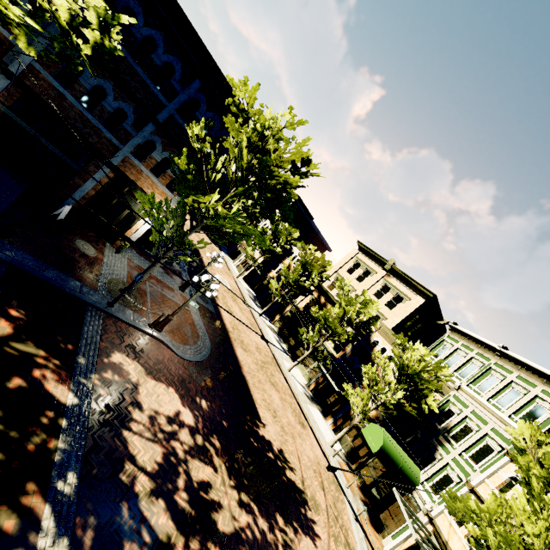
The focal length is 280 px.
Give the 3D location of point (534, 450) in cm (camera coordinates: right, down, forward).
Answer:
(934, 632, 988)

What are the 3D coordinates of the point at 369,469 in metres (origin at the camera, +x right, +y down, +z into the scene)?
(6.97, 14.29, 20.19)

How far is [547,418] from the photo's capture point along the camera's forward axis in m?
15.5

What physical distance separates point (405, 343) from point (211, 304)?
14367mm

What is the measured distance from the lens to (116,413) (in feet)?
26.0

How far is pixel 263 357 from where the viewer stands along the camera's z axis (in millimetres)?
22750

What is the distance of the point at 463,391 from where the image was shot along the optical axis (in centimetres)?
1981

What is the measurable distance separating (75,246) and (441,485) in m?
23.7

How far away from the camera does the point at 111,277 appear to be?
12.4m

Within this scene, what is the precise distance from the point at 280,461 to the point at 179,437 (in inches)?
263

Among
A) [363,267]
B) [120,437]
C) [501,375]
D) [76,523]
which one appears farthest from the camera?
[363,267]

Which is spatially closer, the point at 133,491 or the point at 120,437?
the point at 133,491

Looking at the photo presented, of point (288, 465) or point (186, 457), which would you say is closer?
point (186, 457)

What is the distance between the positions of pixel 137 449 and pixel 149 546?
2.18 metres

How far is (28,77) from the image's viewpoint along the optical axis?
404 inches

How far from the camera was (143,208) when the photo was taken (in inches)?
418

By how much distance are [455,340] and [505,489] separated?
1169cm

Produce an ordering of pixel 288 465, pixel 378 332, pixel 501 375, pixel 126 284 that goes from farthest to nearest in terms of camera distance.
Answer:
pixel 378 332 → pixel 501 375 → pixel 288 465 → pixel 126 284

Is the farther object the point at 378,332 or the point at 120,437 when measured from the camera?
the point at 378,332

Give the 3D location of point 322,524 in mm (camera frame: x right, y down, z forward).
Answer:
(2202, 11525, 12695)

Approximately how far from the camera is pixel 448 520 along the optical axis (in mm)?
14797

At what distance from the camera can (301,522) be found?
11.5m

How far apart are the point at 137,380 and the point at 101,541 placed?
4.48 meters
